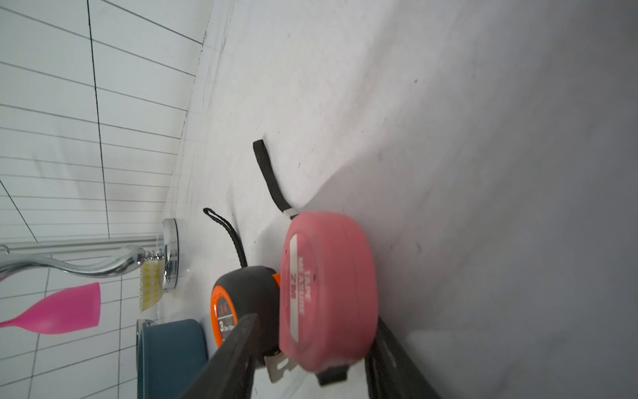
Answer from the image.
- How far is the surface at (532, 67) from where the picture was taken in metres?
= 0.060
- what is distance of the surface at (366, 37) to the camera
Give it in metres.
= 0.103
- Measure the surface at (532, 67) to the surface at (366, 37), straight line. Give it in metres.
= 0.065
